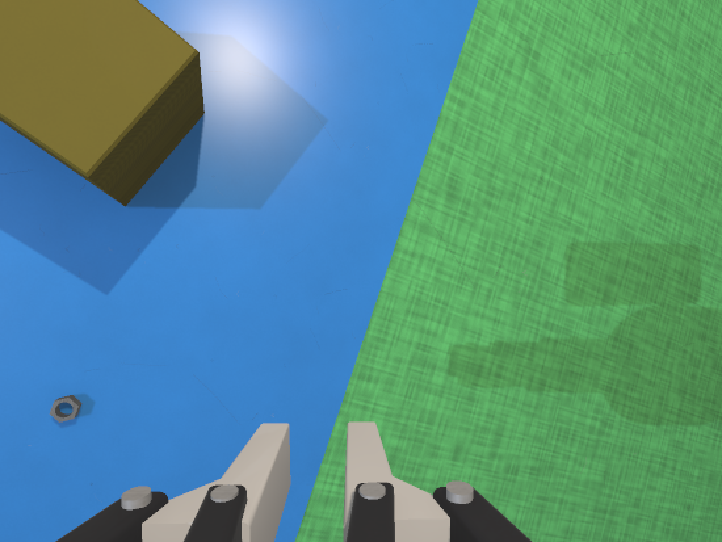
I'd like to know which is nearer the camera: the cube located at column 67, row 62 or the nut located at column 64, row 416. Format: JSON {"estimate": "cube"}
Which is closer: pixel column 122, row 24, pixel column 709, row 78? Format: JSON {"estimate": "pixel column 122, row 24"}
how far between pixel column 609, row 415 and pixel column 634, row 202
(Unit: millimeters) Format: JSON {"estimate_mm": 153}
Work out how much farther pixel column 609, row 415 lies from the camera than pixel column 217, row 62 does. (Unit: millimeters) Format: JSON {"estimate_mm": 82}
